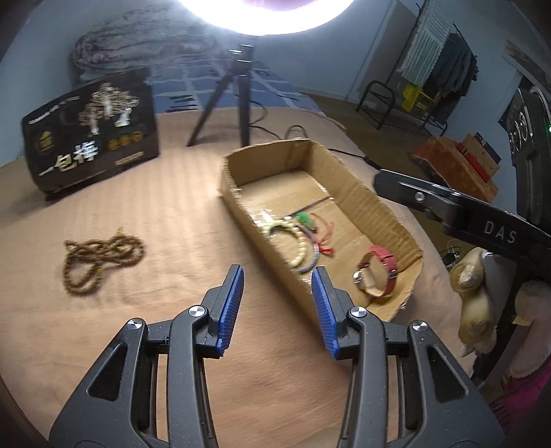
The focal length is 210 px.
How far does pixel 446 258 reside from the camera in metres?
0.726

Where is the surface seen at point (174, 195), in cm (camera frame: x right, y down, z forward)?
(-14.2, -3.1, 27.4)

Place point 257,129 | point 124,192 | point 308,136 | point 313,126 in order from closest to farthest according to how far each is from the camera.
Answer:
point 124,192
point 257,129
point 308,136
point 313,126

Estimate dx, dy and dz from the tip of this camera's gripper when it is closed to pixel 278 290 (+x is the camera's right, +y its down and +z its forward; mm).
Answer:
(3, 47, 100)

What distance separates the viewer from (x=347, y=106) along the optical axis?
176.3 cm

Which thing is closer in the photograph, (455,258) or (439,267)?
(439,267)

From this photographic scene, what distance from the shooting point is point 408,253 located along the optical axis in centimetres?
25.7

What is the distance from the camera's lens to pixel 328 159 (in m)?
0.322

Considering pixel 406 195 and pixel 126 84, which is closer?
pixel 406 195

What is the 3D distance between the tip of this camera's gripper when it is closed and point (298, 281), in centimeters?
6.0

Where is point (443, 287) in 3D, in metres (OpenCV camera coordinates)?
(0.318, 0.134, 0.295)

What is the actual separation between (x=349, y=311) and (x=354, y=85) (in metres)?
2.289

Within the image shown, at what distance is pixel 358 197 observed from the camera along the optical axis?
11.91 inches

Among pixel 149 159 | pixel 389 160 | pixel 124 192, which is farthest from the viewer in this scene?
pixel 389 160

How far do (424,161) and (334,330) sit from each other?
175.2cm

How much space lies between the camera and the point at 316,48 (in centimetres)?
133.2

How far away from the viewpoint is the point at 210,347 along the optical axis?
0.061m

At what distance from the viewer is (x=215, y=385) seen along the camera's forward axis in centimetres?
15.1

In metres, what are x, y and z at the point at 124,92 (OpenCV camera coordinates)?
(-0.218, -0.180, 0.207)

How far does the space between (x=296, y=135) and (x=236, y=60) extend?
232 mm

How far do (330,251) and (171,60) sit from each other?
1.028m

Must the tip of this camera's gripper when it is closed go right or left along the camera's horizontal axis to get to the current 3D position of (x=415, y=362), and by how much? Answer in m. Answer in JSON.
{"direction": "right", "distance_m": 0.047}

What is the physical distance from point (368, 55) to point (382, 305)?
2212 millimetres

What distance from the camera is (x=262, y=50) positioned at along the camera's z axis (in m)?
1.245

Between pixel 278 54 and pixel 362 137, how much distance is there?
927 millimetres

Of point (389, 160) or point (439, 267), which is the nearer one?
point (439, 267)

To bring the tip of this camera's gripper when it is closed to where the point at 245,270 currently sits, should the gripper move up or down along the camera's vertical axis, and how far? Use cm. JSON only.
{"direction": "down", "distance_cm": 2.6}
